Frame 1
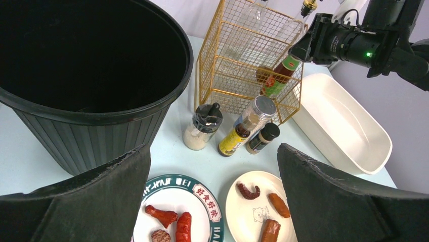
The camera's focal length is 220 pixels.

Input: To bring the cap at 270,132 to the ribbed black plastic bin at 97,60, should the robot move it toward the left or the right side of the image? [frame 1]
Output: left
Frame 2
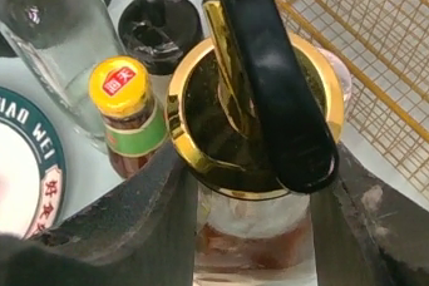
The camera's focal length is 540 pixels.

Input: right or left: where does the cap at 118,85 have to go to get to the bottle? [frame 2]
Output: left
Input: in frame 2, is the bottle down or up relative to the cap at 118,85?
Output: up
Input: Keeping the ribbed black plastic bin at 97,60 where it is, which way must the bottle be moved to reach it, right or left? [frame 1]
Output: left
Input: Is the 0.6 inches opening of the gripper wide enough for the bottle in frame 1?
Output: No.
